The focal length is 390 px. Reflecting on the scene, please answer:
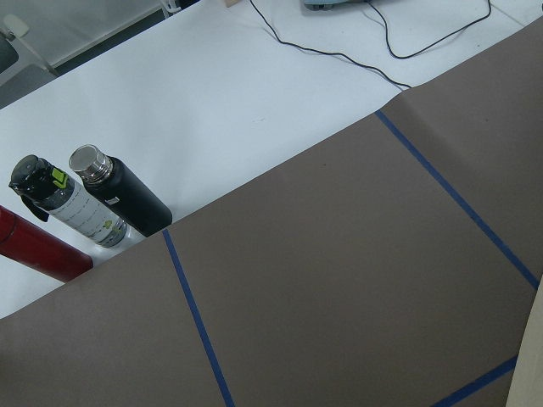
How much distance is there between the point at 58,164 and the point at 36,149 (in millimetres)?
94

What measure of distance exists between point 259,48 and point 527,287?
75.2cm

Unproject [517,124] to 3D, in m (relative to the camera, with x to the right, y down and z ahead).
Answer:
(0.365, -0.122, 0.585)

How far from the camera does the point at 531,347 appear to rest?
0.45 m

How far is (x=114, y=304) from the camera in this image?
1.967ft

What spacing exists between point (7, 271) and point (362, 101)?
2.614ft

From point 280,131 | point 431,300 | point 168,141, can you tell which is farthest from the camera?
point 168,141

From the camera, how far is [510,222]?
52.1 cm

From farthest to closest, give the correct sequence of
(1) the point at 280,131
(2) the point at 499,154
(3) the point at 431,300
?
(1) the point at 280,131 → (2) the point at 499,154 → (3) the point at 431,300

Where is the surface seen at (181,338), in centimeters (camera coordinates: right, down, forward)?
(-12.7, 18.6, 55.1)

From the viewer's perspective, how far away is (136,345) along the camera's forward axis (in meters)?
0.56

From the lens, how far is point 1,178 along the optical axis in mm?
935

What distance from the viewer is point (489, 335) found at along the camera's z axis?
1.528 ft

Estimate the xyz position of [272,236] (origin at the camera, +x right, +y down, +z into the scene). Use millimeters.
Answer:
(1, 47, 592)

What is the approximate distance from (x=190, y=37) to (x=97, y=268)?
66.9 cm

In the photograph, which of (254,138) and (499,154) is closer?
(499,154)

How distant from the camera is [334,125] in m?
0.79

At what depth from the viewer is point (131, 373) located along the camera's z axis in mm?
544

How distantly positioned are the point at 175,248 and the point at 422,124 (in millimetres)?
436

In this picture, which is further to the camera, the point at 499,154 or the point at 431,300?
the point at 499,154

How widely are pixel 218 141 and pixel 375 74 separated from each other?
36.0cm

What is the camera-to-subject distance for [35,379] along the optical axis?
1.875 ft

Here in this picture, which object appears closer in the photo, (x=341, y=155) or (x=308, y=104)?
(x=341, y=155)
